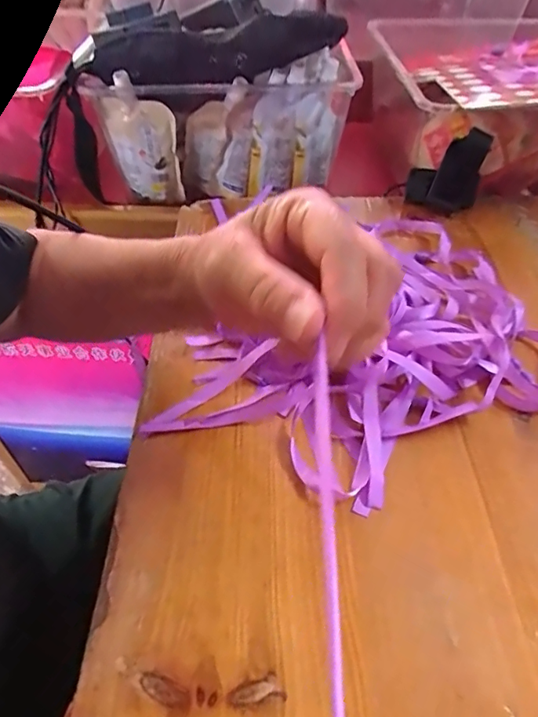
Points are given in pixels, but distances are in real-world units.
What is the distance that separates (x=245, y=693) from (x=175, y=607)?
5.5cm

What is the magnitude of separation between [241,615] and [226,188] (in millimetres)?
489

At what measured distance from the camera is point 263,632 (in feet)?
0.845

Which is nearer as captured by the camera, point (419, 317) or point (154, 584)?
point (154, 584)

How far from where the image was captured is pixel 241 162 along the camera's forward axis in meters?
0.589

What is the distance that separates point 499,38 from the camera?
0.657m

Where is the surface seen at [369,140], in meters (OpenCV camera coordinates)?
(0.140, -0.303, 0.698)

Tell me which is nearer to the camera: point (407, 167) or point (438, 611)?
point (438, 611)

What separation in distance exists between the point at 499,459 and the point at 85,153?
0.539 metres

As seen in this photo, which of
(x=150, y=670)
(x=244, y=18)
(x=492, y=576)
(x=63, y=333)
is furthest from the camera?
(x=244, y=18)

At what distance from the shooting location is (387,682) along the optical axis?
242mm

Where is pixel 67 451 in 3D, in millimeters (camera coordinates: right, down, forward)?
(-405, 187, 1010)

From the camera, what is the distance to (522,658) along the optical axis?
24.9 cm

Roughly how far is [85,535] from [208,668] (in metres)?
0.231

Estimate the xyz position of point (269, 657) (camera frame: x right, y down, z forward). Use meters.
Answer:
(0.000, 0.149, 0.250)

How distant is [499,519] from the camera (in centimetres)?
30.0

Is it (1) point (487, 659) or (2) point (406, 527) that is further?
(2) point (406, 527)

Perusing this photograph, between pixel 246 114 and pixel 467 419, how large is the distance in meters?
0.402

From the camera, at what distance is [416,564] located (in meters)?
0.281

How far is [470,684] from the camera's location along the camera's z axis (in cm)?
24.1

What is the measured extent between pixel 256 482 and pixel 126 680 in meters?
0.124

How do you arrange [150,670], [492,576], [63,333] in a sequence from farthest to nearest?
[63,333] → [492,576] → [150,670]

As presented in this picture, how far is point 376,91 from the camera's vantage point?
717 millimetres
